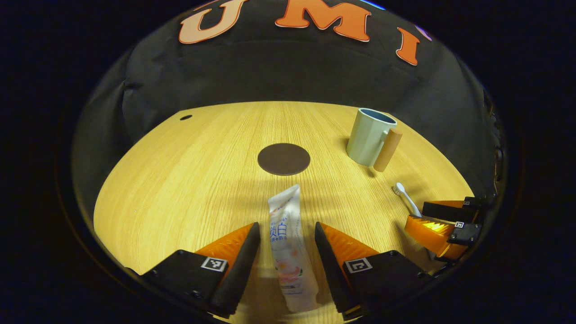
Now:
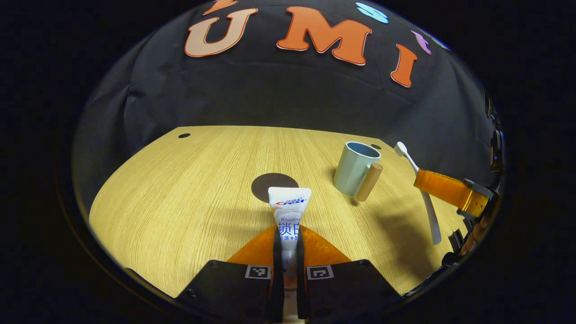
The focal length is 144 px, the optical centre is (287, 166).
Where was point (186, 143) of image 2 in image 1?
[188, 124]
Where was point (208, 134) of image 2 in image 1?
[210, 113]
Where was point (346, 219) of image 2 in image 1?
[364, 192]
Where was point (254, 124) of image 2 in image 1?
[258, 100]
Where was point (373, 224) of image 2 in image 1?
[393, 198]
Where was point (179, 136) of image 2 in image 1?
[180, 118]
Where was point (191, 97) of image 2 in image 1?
[189, 80]
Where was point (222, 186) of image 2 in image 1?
[225, 160]
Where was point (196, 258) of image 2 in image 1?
[197, 245]
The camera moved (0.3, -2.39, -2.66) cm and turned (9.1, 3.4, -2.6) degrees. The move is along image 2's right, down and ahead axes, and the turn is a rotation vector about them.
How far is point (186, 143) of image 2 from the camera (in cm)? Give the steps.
In image 1: (188, 124)
Lens distortion: too large to triangulate
Depth: about 43.6 cm
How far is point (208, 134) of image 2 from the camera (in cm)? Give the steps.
In image 1: (210, 113)
Lens distortion: too large to triangulate
Depth: about 52.2 cm
